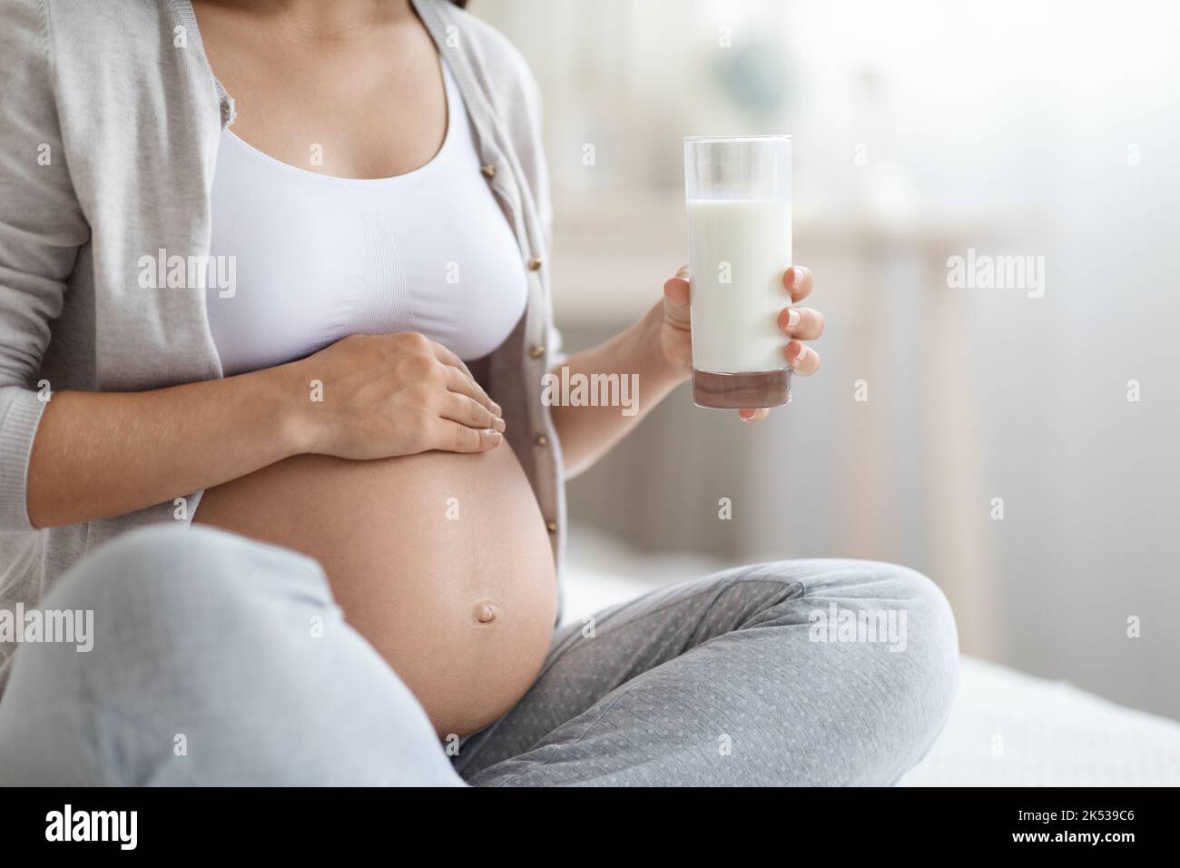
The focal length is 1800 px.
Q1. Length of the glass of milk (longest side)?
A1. 16.3 centimetres

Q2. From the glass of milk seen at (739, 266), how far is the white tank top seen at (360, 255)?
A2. 22.8 centimetres

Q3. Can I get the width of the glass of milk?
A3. 5.9 centimetres

